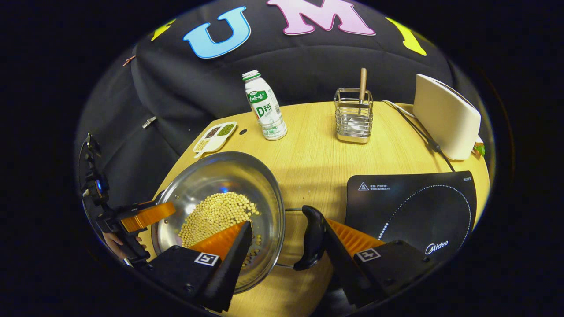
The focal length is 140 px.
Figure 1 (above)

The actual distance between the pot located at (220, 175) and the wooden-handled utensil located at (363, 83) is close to 38.3 centimeters.
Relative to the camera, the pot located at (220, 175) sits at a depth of 25.4 centimeters.
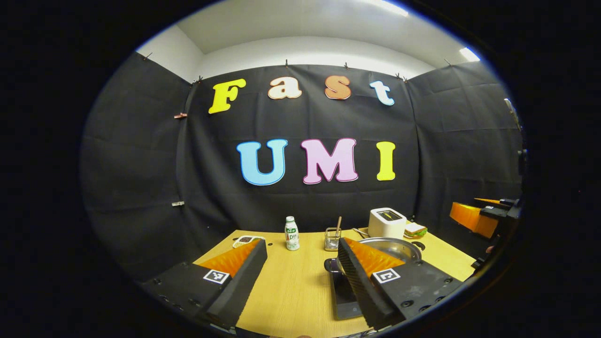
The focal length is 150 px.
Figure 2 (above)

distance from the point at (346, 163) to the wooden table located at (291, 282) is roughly 81.1 centimeters
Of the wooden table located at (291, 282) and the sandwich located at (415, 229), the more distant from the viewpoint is the sandwich.
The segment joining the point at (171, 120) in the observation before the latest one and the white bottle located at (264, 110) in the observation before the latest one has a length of 65.3 centimeters.
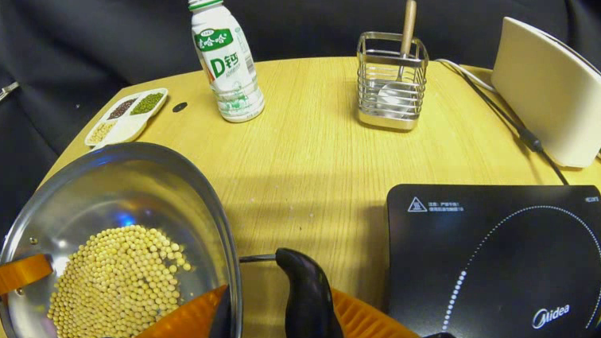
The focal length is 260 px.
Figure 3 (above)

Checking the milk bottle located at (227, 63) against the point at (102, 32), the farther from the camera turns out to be the point at (102, 32).
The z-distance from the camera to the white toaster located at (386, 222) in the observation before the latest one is 53.7 centimeters.
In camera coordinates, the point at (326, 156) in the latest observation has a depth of 28.1 centimeters.
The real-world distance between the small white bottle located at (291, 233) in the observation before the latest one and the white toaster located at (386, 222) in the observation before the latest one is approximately 43.3 centimeters.
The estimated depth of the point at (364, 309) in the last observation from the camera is 10.4 centimeters.
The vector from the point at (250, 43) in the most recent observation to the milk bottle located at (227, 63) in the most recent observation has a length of 34.9 centimeters.
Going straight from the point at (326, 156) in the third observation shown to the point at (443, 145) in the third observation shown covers 14.4 centimeters.
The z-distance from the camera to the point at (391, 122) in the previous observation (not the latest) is 92.0 centimeters.
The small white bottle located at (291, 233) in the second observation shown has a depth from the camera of 64.6 centimeters.
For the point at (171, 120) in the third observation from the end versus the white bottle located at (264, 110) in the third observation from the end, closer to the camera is the white bottle located at (264, 110) in the third observation from the end.
